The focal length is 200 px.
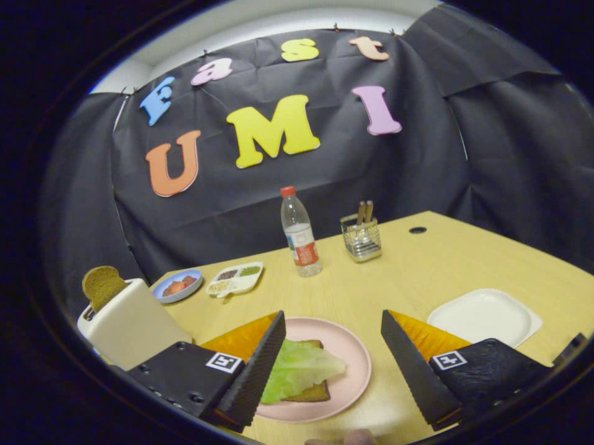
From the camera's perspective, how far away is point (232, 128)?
74.4 cm

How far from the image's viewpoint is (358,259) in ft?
1.442

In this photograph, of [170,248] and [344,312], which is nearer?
[344,312]

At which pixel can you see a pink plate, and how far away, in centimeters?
[352, 358], 17.3 centimeters

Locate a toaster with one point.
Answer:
(125, 327)

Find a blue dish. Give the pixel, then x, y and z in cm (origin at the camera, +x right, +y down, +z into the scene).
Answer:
[177,286], at (-41.4, 23.3, 54.0)

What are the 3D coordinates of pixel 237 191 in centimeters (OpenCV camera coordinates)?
(-25.4, -14.7, 80.0)

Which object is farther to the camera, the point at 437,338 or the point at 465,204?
the point at 465,204

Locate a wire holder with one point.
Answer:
(361, 238)

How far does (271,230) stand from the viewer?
0.836 meters

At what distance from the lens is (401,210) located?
0.822 metres

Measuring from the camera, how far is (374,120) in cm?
71.2

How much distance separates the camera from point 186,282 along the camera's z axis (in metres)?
0.557

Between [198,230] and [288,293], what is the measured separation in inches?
23.91

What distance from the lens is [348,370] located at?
15.9 cm

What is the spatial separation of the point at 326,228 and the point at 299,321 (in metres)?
0.614

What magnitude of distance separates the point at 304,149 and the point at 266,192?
0.255 meters

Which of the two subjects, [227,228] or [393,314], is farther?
[227,228]

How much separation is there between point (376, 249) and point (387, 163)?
1.764ft

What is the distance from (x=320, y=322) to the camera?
245mm

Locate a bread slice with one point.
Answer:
(313,392)

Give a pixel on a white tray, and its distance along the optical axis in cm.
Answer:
[484,316], 14.0 cm

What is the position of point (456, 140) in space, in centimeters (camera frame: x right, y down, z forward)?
(71.9, -46.2, 62.9)
